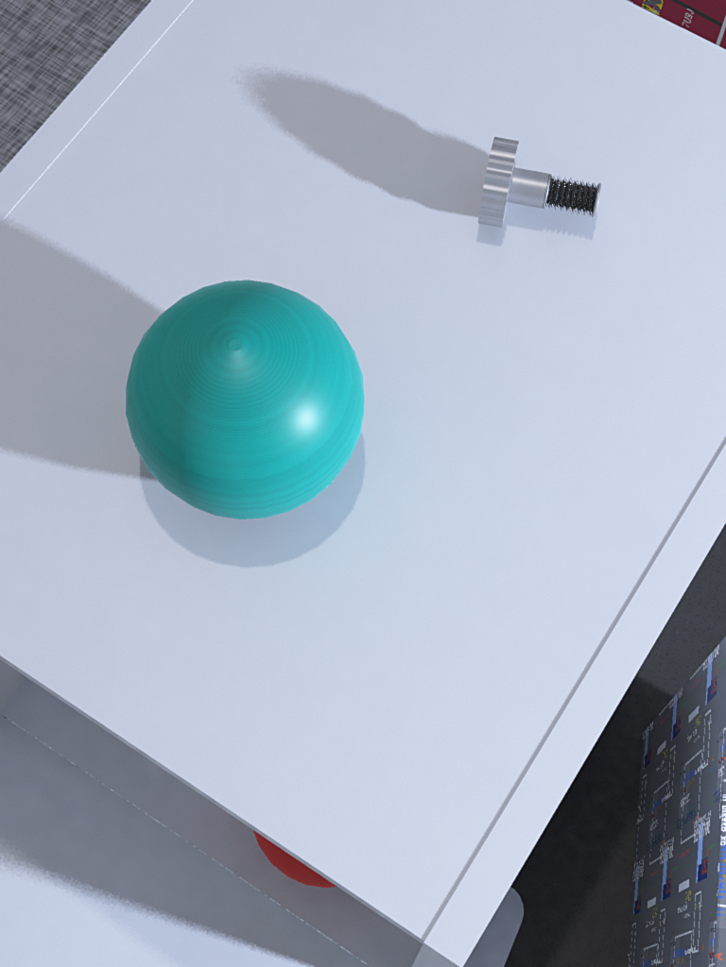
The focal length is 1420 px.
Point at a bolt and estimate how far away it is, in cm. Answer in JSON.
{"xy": [527, 187], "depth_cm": 46.7}
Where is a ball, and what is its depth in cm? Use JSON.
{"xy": [245, 399], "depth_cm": 38.6}
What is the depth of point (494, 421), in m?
0.457
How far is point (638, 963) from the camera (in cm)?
66.6
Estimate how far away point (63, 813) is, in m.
0.726
